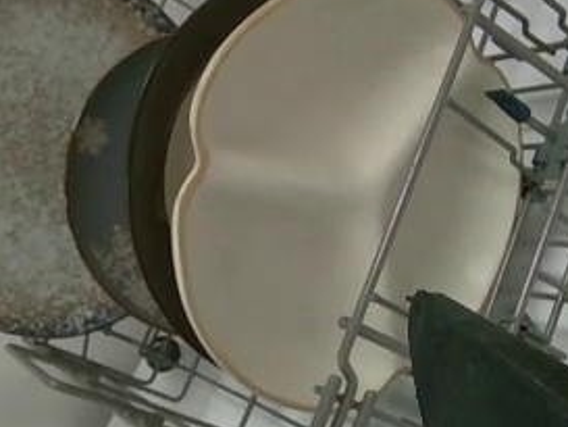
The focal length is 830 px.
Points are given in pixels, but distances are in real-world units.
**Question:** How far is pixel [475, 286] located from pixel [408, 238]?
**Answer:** approx. 6.4 cm

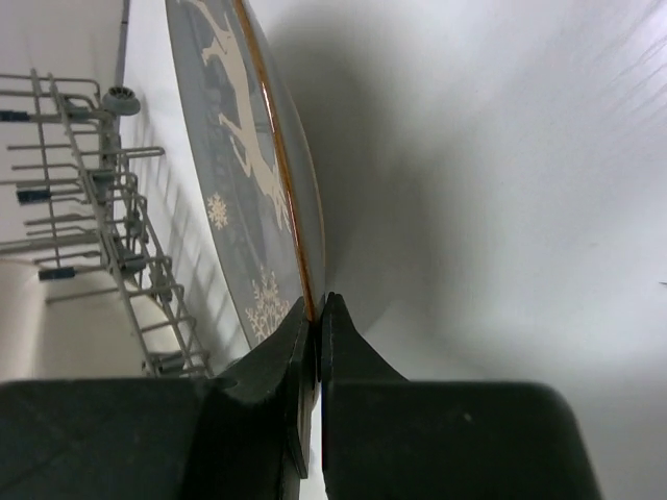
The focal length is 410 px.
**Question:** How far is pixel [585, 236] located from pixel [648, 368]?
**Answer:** approx. 3.8 cm

